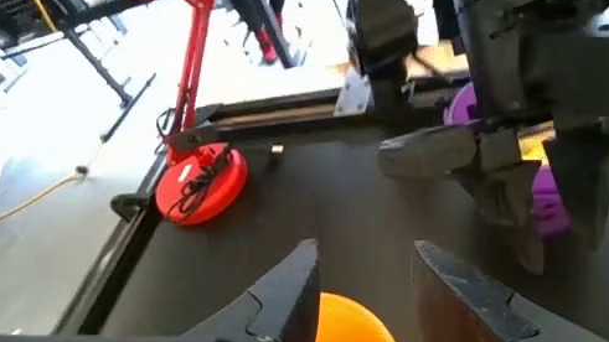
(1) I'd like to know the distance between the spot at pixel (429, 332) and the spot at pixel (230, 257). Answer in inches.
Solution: 17.9 inches or so.
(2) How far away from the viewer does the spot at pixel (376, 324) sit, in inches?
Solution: The depth is 10.9 inches.
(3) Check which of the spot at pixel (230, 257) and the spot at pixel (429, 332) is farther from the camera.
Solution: The spot at pixel (230, 257) is the more distant one.
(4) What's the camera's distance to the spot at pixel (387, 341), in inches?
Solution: I'd estimate 10.6 inches.
